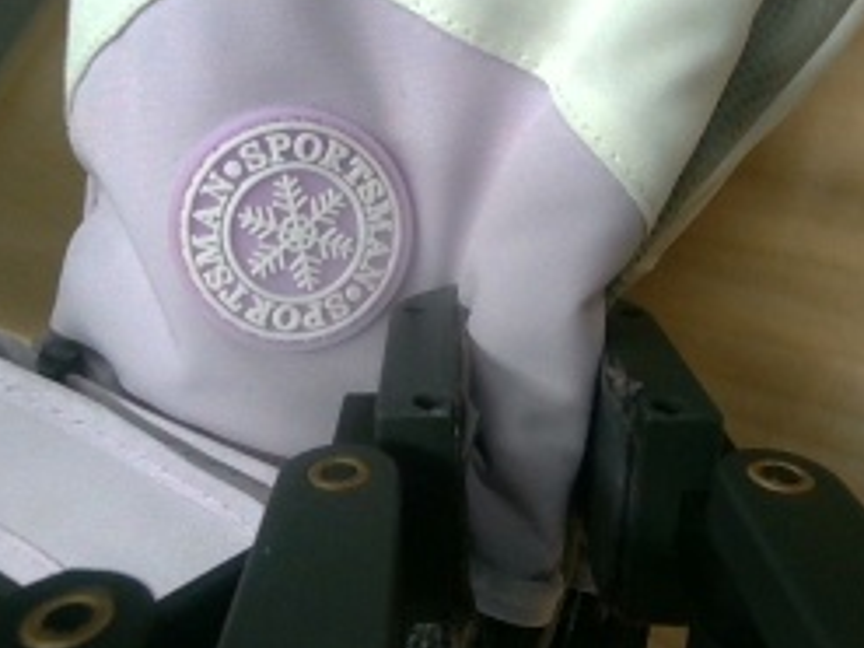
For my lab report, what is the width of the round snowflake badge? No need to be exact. My estimate is 3 centimeters.
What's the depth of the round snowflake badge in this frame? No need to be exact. That's 9 centimeters.
